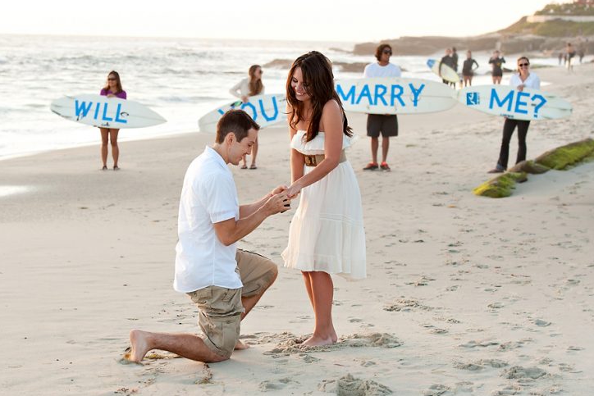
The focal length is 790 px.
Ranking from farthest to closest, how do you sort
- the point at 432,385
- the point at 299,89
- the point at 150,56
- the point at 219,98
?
1. the point at 150,56
2. the point at 219,98
3. the point at 299,89
4. the point at 432,385

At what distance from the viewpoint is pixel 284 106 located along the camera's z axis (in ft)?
37.4

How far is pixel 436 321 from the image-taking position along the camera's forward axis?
15.4 ft

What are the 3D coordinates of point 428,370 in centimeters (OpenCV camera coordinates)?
(62, 81, 372)

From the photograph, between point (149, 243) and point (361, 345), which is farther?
point (149, 243)

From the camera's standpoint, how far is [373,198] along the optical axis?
8804mm

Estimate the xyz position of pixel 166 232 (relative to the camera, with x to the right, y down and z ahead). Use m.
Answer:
(-1.21, 0.32, 7.35)

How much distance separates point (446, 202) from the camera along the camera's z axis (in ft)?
28.2

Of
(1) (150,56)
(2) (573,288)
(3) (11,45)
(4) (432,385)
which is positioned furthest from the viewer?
(3) (11,45)

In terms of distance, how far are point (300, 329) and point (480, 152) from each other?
819cm

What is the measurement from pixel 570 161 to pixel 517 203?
73.4 inches

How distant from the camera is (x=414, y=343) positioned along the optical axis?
4.20 metres

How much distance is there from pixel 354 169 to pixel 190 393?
7397mm

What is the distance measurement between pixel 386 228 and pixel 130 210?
2.76 meters

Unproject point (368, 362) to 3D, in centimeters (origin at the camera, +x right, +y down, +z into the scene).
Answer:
(35, 80, 384)

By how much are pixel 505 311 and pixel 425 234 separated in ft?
7.56

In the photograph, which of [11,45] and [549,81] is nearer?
[549,81]

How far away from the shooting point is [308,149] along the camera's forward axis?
166 inches

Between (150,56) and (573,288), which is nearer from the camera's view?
(573,288)

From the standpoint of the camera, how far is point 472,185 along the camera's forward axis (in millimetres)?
9474

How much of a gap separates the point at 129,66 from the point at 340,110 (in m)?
39.3

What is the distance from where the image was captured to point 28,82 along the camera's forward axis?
27.4 meters

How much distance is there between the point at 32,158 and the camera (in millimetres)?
12090
